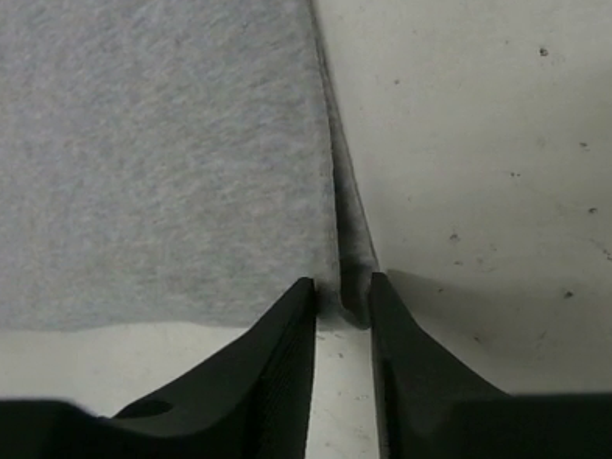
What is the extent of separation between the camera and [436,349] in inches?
3.78

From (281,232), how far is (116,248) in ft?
0.32

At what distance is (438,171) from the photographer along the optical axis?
0.434 feet

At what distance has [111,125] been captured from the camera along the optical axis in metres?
0.23

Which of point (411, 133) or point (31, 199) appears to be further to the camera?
point (31, 199)

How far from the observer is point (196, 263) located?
20.1 cm

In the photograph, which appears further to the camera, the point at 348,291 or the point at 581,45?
the point at 348,291

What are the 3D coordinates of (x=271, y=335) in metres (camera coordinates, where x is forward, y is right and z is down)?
(0.106, -0.006, 0.018)

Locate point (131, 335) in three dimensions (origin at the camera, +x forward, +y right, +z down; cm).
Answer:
(25.3, -6.9, 4.2)

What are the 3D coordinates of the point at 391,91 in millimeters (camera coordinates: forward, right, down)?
(136, 19, -31)

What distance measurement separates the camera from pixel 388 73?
13.6 cm

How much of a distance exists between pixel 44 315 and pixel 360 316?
20.9cm

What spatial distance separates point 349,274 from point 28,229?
202 mm

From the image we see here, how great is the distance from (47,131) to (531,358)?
0.22 metres

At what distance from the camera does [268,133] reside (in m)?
0.17

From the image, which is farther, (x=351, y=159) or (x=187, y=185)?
(x=187, y=185)

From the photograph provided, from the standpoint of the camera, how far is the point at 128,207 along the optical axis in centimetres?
22.8

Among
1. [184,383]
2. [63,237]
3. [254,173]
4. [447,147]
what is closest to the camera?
[184,383]

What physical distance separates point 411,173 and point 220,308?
8.8cm

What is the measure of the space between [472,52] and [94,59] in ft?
0.51

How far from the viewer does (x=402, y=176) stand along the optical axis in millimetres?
139

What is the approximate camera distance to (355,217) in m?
0.15

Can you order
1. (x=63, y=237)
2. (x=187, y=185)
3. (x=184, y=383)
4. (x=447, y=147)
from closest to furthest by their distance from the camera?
1. (x=184, y=383)
2. (x=447, y=147)
3. (x=187, y=185)
4. (x=63, y=237)
